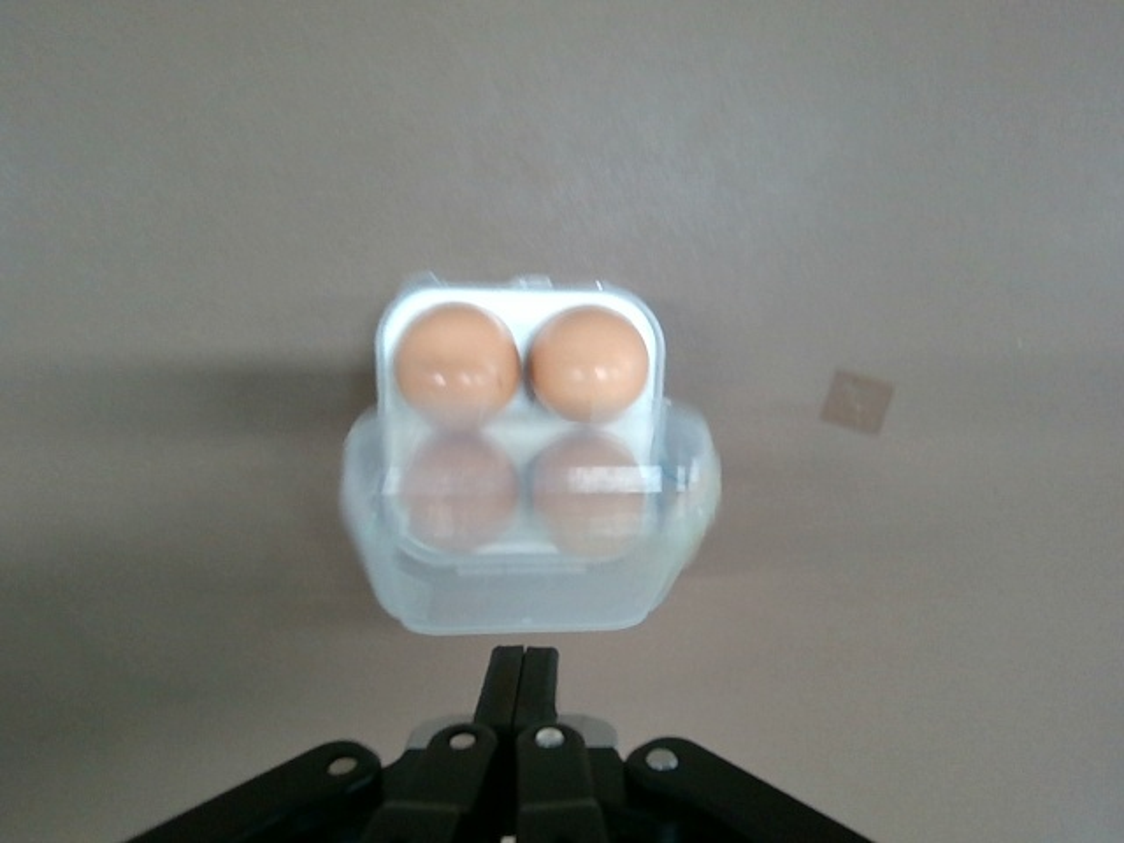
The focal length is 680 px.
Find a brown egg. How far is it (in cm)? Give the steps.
Pixel: (453, 355)
Endpoints: (414, 321), (501, 408)
Span in pixels = √((501 − 414)² + (408 − 321)²) = 123 px
True span ≈ 4.2 cm
Depth = focal length × true span ÷ span in pixels = 680 × 4.2 ÷ 123 = 23.2 cm
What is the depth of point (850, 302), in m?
0.285
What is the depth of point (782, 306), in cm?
28.2
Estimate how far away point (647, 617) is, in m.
0.307
